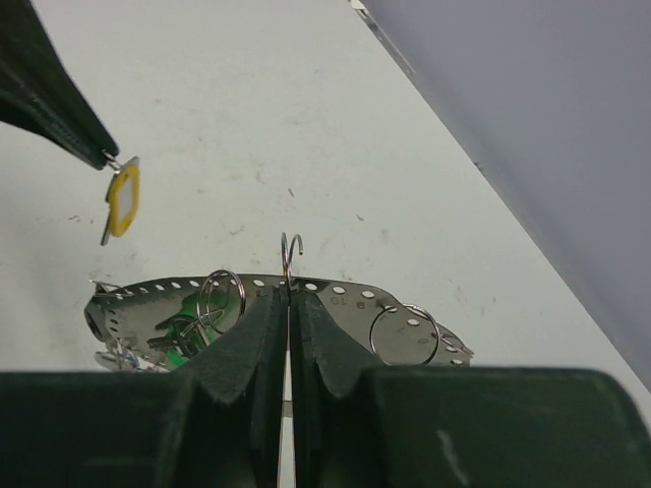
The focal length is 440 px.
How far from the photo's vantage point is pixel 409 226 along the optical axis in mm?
589

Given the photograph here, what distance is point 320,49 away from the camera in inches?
28.53

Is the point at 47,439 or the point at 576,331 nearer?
the point at 47,439

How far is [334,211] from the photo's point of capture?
54.3 centimetres

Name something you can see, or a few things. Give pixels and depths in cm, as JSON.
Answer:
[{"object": "yellow-tagged key", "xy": [121, 197], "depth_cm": 20.4}]

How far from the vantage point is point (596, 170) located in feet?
2.100

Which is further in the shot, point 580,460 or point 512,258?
point 512,258

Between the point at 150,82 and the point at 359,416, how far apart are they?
57.0 centimetres

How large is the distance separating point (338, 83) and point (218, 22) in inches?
7.94

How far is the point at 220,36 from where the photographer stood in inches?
24.77

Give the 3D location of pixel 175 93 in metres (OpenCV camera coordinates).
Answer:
(-0.187, -0.188, 0.535)

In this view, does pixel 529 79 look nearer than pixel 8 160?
No

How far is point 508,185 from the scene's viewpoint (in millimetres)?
740

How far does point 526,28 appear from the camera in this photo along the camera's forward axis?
65.9cm

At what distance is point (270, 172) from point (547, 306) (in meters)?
0.421

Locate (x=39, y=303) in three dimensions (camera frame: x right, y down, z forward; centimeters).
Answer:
(-23.6, 4.9, 34.7)

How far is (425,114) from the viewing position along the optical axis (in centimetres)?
75.4

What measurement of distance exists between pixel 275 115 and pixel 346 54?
238mm
